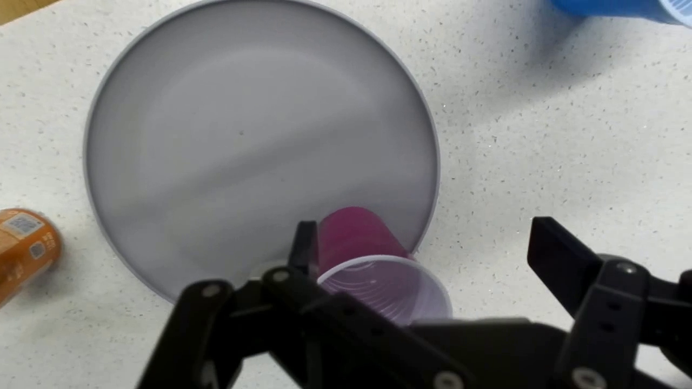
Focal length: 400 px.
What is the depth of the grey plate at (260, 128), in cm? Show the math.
Real size ≈ 25.6 cm
Opposite edges: (85, 172), (424, 102)
Apparent size = sqrt((424 - 85)^2 + (172 - 102)^2) = 346 px
Depth = focal length * real size / apparent size = 400 * 25.6 / 346 = 29.6 cm
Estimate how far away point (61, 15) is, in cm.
26.1
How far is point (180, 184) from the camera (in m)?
0.304
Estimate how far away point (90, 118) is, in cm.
27.4
